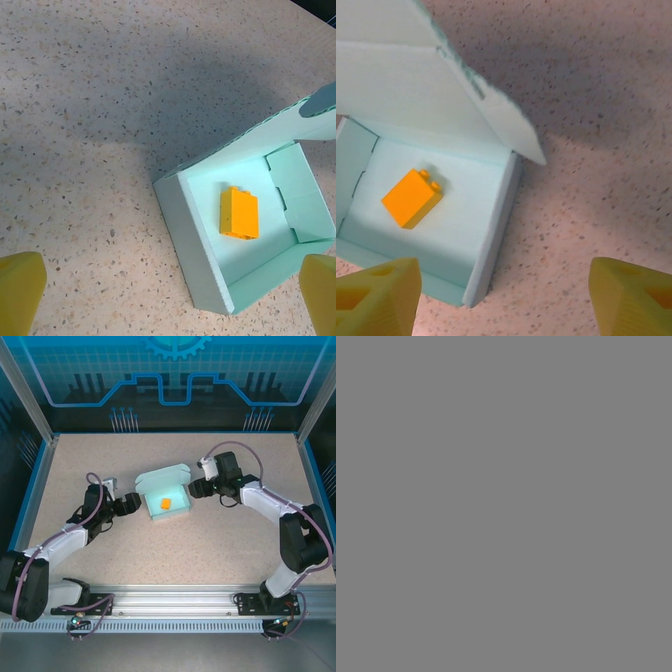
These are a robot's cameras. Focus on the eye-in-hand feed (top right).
In the picture from the camera on the wrist, what's the up/down difference between the box at column 377, row 72 and the gripper's direction line? Round it. up: 0.06 m
How far must the arm move sideways so the gripper is aligned with the box at column 377, row 72? Round it. left: 0.06 m
